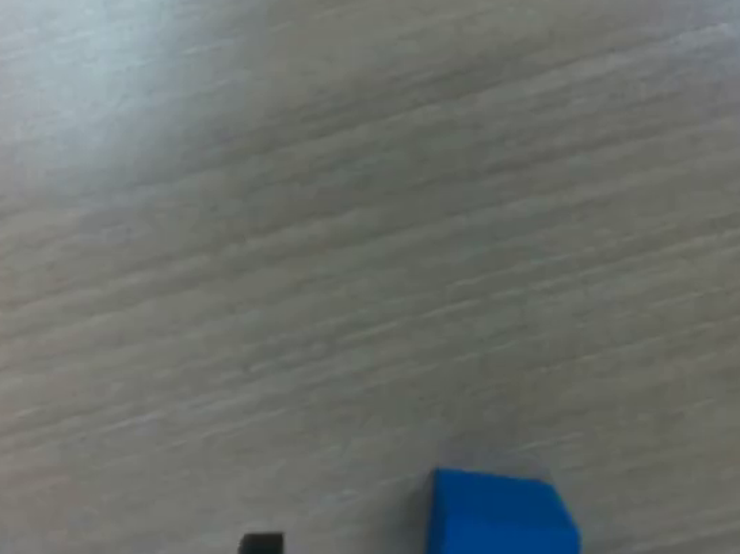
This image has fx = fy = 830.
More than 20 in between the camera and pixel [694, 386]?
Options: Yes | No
No
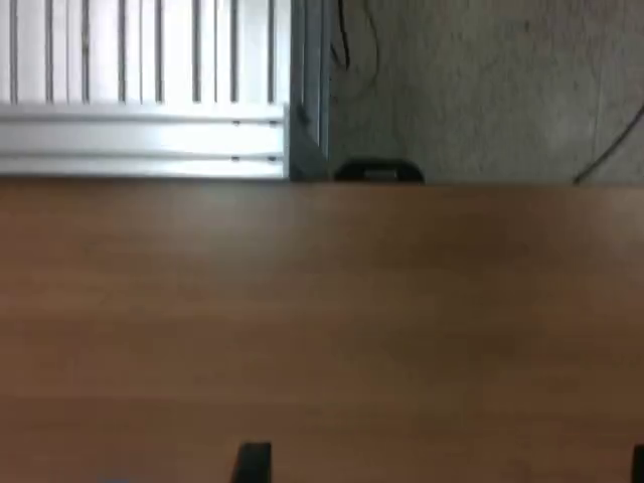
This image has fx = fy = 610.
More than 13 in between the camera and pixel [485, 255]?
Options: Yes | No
Yes
